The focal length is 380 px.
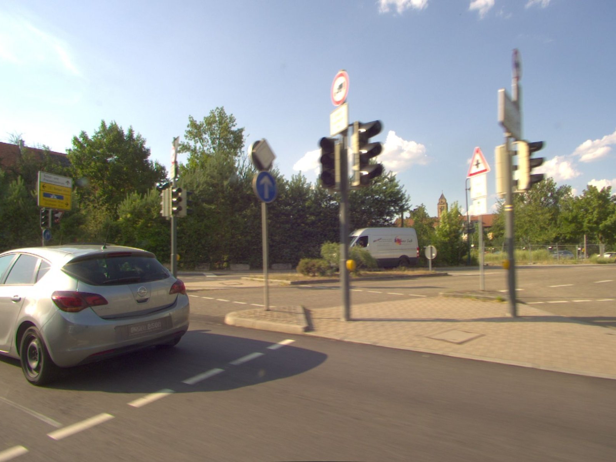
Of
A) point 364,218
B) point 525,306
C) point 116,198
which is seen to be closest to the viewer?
point 525,306

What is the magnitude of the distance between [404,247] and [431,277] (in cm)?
658

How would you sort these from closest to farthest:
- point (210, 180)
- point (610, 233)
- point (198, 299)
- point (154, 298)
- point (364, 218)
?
point (154, 298)
point (198, 299)
point (210, 180)
point (364, 218)
point (610, 233)

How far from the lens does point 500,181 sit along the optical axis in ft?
25.0

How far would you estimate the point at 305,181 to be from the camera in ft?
83.7

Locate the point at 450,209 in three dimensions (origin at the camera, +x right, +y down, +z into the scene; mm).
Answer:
(11371, -1660, 29909)

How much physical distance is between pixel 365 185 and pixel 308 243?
19220mm

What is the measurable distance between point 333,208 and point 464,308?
18.3m

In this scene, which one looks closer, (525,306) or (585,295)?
(525,306)

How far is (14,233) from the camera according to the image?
22458mm

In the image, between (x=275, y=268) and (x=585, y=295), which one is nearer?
(x=585, y=295)

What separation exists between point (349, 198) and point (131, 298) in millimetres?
4192

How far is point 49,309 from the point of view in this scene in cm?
386

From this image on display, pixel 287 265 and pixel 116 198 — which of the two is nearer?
pixel 287 265

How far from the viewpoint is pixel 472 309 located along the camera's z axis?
811cm

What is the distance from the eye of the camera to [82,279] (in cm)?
402

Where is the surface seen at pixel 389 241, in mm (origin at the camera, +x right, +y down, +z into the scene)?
(4985, 599, 22875)

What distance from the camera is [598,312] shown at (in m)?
7.73

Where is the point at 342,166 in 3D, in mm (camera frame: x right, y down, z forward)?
(645, -1153, 7089)

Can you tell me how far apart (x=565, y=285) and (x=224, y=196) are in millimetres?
18260

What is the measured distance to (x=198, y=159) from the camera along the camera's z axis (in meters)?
46.2

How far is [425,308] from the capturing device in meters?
8.22

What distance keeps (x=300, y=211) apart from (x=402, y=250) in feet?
23.7
